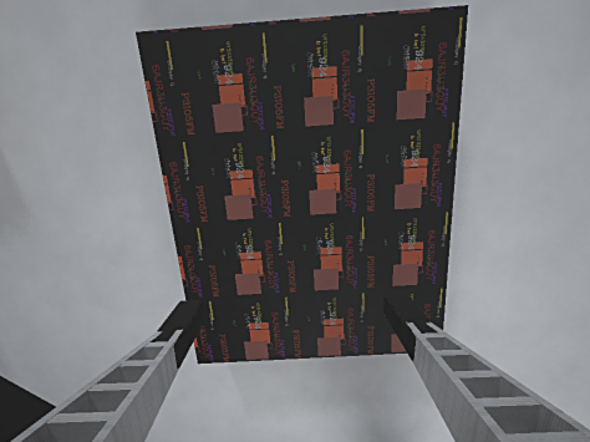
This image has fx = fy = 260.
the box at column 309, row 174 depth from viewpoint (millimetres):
189
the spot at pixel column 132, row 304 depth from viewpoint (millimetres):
268
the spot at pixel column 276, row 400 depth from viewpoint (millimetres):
293
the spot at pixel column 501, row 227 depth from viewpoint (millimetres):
243
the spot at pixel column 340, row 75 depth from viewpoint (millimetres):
174
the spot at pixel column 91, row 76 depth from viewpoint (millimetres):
220
